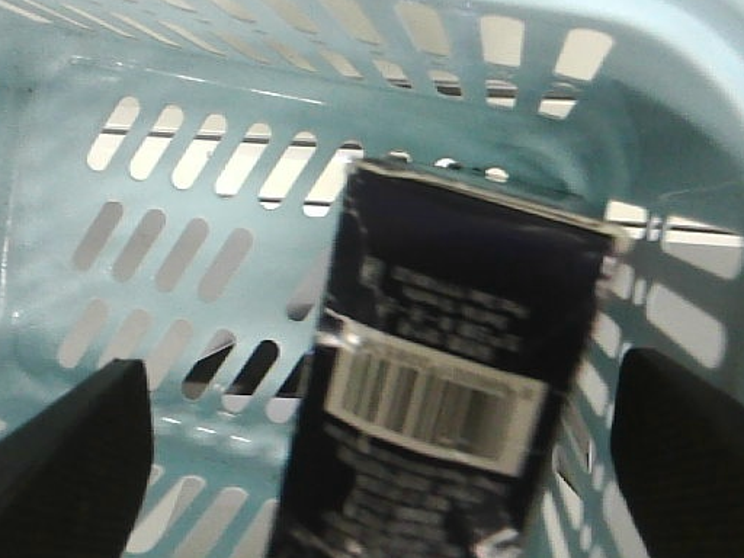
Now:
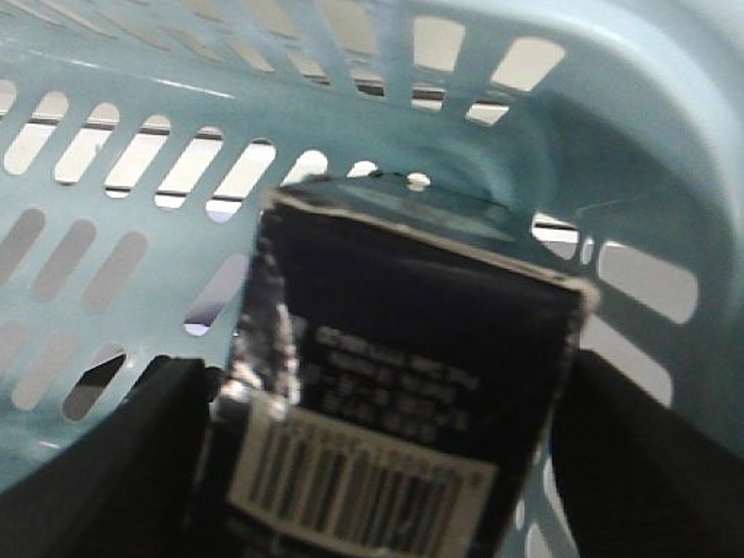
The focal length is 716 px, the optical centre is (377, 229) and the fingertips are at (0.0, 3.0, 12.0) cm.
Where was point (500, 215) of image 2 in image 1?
[575, 204]
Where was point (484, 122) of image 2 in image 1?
[556, 117]
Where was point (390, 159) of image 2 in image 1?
[469, 155]
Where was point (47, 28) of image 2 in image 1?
[165, 49]
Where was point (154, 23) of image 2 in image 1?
[259, 39]
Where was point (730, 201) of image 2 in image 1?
out of view
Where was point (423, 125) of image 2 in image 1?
[499, 122]
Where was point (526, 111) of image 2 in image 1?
[592, 102]
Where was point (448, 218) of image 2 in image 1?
[511, 191]
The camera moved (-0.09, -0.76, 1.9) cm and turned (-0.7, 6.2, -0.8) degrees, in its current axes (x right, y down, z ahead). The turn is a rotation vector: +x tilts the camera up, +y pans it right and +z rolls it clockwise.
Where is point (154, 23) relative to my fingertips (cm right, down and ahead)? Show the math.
Match in image 1: (259, 39)
Lens distortion: small, but there's too little parallax to triangulate reliably
Estimated depth ≈ 18.1 cm
Right of the camera = (x − centre x) × depth / focal length = (154 − 377) × 18.1 / 716 = -5.6 cm
Down from the camera = (y − centre y) × depth / focal length = (23 − 229) × 18.1 / 716 = -5.2 cm
From the fingertips = (right, down, depth) − fingertips = (-5.6, -5.2, 18.1) − (0.0, 3.0, 12.0) = (-5.6, -8.2, 6.1) cm
Between the fingers? no
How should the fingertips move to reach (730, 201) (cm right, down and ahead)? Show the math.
Match in image 1: out of view, so can't triangulate
Estimated depth ≈ 10.1 cm
Right of the camera = (x − centre x) × depth / focal length = (730 − 377) × 10.1 / 716 = 5.0 cm
Down from the camera = (y − centre y) × depth / focal length = (201 − 229) × 10.1 / 716 = -0.4 cm
From the fingertips = (right, down, depth) − fingertips = (5.0, -0.4, 10.1) − (0.0, 3.0, 12.0) = (5.0, -3.4, -1.9) cm
Between the fingers? no
